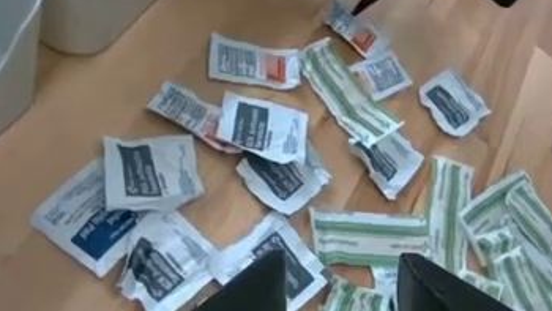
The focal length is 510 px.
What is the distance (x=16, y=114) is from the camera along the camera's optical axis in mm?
277

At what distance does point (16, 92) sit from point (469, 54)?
1.126 feet

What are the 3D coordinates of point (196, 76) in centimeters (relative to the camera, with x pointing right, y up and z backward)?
(-5.0, 4.9, -33.2)

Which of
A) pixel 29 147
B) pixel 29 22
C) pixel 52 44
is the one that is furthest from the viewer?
pixel 52 44

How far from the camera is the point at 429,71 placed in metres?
0.407

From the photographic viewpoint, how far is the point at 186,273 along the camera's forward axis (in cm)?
27.0

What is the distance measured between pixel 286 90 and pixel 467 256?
16.7 centimetres

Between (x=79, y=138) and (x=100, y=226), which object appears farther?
(x=79, y=138)

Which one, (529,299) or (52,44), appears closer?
(52,44)

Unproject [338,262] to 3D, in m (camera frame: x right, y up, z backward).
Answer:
(0.038, -0.065, -0.305)

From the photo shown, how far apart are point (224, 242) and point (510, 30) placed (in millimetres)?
344

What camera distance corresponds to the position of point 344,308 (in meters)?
0.290

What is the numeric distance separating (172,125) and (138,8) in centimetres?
7.6

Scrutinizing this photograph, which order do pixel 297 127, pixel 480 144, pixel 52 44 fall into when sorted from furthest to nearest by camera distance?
1. pixel 480 144
2. pixel 297 127
3. pixel 52 44

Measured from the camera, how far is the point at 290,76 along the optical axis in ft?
1.168

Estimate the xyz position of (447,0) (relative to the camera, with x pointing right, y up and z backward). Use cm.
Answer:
(15.1, 13.6, -45.3)

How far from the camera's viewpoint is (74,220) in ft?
0.874

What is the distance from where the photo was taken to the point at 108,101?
0.305 meters

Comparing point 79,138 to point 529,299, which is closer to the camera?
point 79,138

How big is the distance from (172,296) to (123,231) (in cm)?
4.3

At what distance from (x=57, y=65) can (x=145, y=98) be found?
0.052 metres

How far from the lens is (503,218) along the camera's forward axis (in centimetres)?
36.2

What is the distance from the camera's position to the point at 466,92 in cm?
40.7
